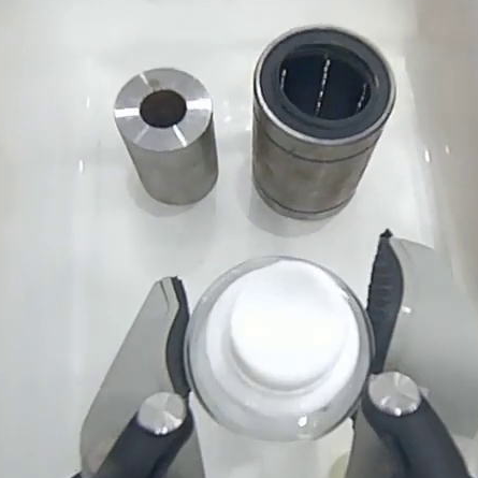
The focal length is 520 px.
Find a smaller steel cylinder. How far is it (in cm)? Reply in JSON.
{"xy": [165, 135], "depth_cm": 19.7}
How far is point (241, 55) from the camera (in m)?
0.27
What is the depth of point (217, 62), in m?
0.27
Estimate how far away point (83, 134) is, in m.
0.25
